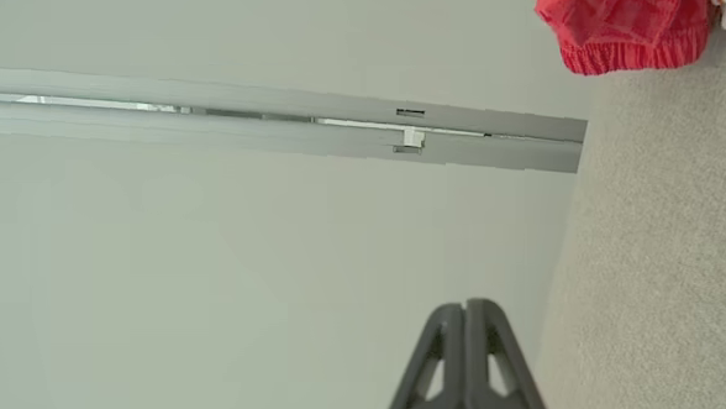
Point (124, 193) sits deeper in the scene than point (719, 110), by 0.491 m.
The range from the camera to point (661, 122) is 0.225 m.
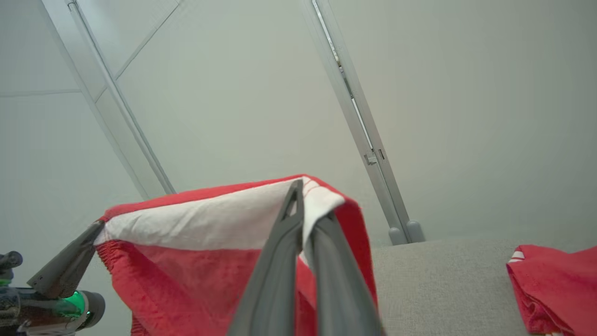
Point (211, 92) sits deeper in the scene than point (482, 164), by 0.266 m.
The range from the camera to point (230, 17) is 0.738 m.
